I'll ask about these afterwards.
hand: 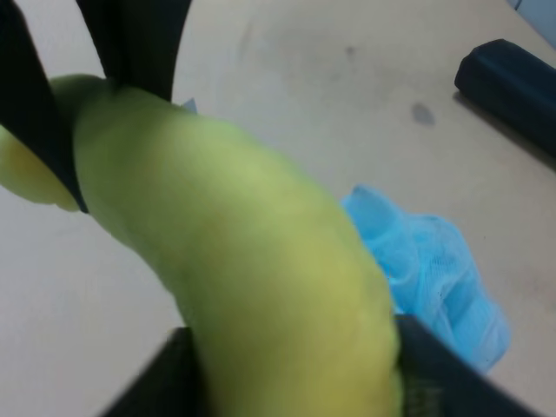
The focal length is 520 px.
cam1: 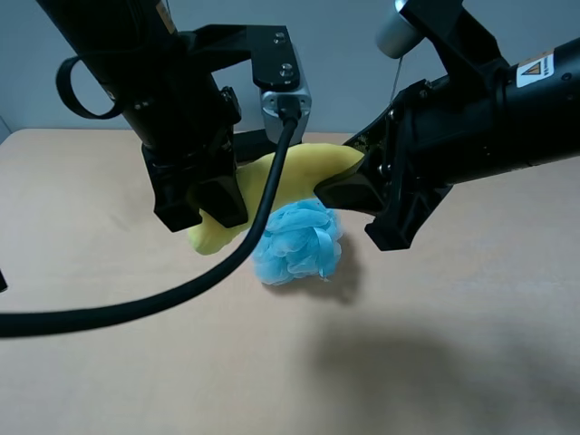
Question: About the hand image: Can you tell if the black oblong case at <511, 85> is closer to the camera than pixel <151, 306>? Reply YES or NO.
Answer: NO.

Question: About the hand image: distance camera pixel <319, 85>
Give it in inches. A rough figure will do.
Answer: 19

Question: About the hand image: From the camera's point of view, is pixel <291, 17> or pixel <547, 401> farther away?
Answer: pixel <291, 17>

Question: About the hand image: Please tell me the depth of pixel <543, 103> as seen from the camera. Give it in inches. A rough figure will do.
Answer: 17

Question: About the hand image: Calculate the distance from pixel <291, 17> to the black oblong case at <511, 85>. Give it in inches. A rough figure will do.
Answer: 9

